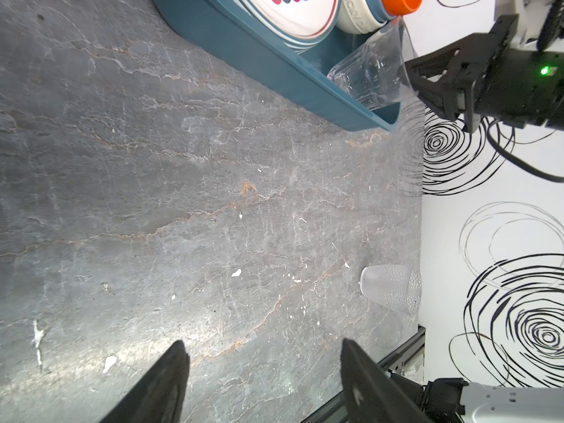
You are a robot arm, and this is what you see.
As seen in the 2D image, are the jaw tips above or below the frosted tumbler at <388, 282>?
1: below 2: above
1
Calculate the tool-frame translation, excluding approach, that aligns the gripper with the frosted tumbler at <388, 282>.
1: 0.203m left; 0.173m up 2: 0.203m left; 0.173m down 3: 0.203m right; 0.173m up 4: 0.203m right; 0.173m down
4
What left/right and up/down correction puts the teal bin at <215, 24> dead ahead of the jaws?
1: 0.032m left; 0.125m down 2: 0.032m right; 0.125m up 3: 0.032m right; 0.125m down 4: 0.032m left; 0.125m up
4
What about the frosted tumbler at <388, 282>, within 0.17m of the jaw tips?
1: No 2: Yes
1
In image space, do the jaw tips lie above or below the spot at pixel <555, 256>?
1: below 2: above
1
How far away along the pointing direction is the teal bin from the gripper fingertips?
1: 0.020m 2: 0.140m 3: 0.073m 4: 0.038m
2
